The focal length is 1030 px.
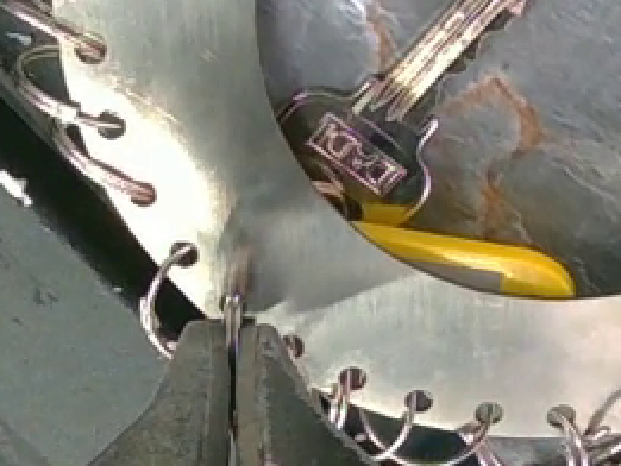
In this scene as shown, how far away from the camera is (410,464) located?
0.186m

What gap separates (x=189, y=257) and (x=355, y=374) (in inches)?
1.31

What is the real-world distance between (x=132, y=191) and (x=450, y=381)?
0.193 ft

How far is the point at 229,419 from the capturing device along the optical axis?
106 millimetres

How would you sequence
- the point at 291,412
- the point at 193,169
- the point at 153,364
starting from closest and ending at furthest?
the point at 291,412
the point at 193,169
the point at 153,364

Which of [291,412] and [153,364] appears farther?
[153,364]

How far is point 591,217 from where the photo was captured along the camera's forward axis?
158mm

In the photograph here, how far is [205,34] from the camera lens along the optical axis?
0.137m

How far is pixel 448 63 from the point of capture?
0.477 feet

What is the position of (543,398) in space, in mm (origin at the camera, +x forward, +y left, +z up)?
(166, -37, -26)

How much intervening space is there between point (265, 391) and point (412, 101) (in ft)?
0.179

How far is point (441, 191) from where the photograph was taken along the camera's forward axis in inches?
6.18

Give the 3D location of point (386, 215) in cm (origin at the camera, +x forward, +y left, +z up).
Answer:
(15.6, -1.1, 0.3)

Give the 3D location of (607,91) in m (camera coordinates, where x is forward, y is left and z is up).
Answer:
(0.147, -0.042, 0.020)

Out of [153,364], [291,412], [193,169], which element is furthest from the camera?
[153,364]

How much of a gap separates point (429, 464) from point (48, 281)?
0.075 meters

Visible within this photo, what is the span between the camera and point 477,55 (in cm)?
14.5

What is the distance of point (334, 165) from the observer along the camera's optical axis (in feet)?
0.499

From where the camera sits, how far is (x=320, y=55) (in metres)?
0.146

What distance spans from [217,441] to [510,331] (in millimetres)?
73

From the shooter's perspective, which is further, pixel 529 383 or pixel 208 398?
pixel 529 383

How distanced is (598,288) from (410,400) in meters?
0.035
